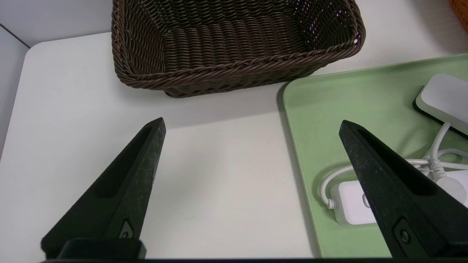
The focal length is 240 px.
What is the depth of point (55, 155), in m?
0.346
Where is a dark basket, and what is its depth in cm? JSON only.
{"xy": [197, 46], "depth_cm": 39.0}
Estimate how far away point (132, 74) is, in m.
0.267
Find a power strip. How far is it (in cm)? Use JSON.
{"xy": [353, 212], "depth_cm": 26.2}
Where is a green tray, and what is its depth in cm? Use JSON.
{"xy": [366, 97], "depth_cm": 34.8}
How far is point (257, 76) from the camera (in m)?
0.321
